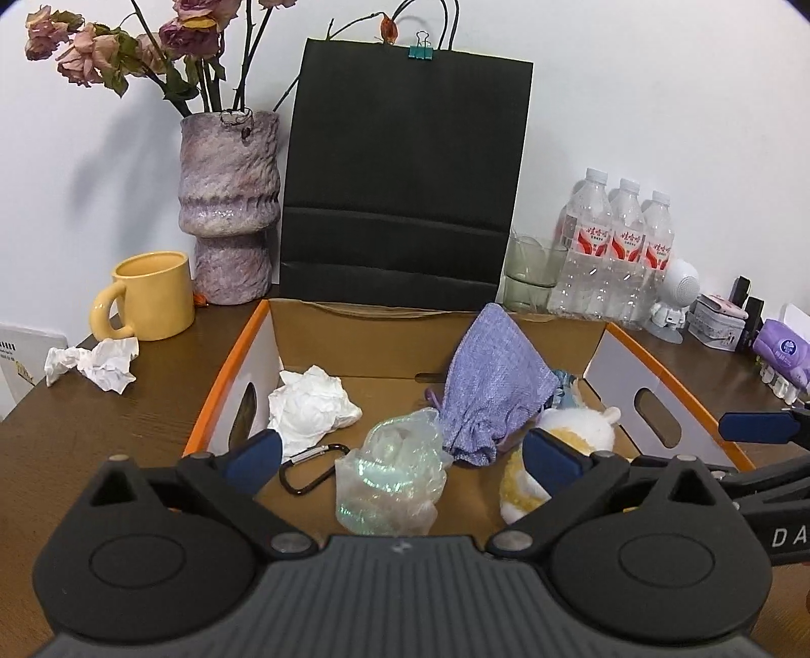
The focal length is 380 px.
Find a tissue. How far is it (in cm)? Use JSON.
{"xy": [313, 405], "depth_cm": 25.1}
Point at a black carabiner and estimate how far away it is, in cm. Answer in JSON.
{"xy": [316, 451], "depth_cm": 24.6}
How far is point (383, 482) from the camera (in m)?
0.175
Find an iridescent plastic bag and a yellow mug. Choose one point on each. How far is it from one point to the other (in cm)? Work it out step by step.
Iridescent plastic bag: pixel (392, 481), depth: about 17.6 cm
Yellow mug: pixel (153, 293), depth: about 32.9 cm
Difference in the image plane: about 27.9 cm
Depth difference = 32.9 - 17.6 = 15.3 cm
Straight-line distance = sqrt(difference in the image plane^2 + depth difference^2) = sqrt(27.9^2 + 15.3^2) = 31.8 cm
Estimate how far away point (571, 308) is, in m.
0.528
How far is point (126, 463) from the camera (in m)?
0.074
